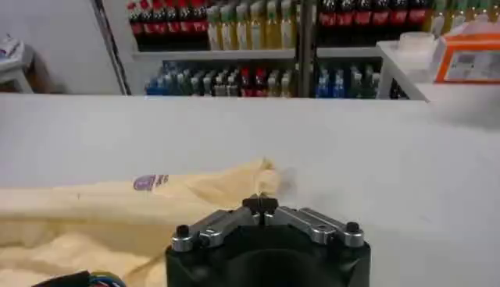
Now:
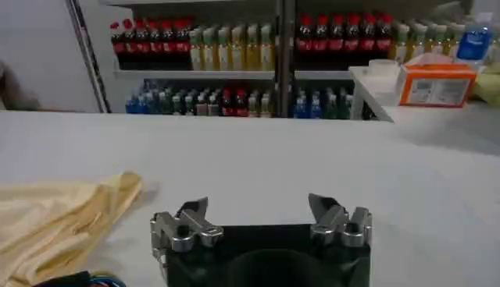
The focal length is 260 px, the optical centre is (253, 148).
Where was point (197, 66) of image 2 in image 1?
[215, 46]
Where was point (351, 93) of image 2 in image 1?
[379, 71]
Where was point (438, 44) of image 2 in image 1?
[483, 12]
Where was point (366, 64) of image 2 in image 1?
[397, 38]
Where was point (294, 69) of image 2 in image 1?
[316, 46]
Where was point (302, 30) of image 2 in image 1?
[326, 3]
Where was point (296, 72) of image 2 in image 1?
[318, 49]
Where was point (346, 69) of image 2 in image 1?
[374, 45]
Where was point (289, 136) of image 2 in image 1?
[310, 118]
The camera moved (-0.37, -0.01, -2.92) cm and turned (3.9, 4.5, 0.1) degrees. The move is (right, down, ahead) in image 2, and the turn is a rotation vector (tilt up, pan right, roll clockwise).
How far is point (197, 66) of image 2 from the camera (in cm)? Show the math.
Same point in image 1: (215, 46)
Lens distortion: small
With the camera's turn undone = (215, 46) rotated by (-3.9, -4.5, -0.1) degrees = (195, 65)
Disparity in x = 195 - 197 = -2 px, too small to triangulate
Depth by eye ≈ 134.2 cm
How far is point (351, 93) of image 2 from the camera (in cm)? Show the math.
Same point in image 1: (379, 71)
Lens distortion: small
With the camera's turn undone = (379, 71) rotated by (-3.9, -4.5, -0.1) degrees = (353, 92)
Disparity in x = 353 - 351 = 2 px, too small to triangulate
Depth by eye ≈ 135.5 cm
